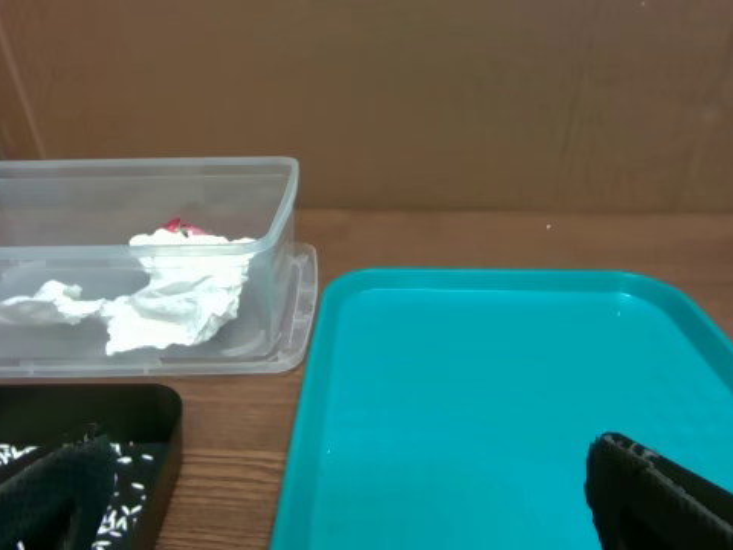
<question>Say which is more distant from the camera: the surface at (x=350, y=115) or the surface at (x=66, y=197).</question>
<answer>The surface at (x=350, y=115)</answer>
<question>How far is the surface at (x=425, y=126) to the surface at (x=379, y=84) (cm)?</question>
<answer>6.9 centimetres</answer>
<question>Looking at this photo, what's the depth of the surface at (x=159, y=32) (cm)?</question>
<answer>54.8 centimetres</answer>
